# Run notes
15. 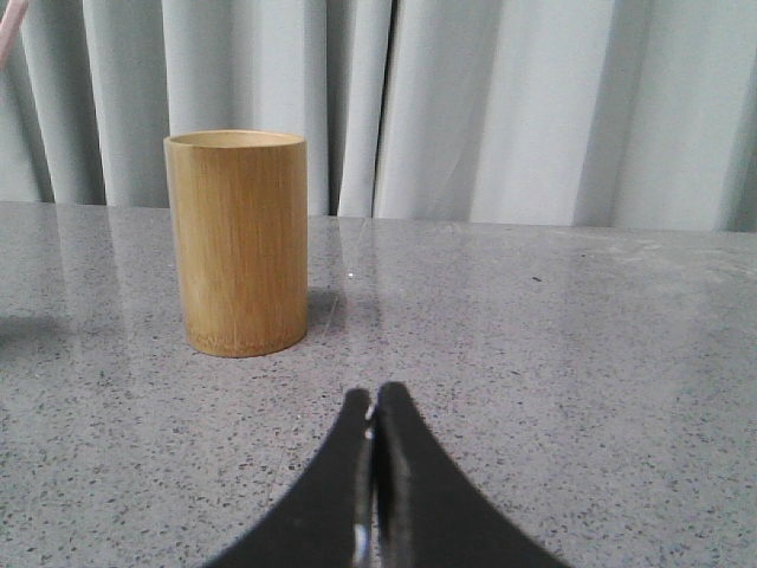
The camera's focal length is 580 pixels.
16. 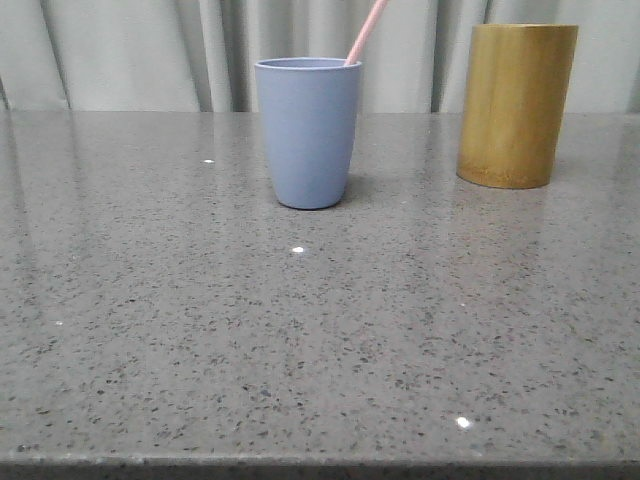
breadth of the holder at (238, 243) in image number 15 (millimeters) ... 79
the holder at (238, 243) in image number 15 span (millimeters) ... 149
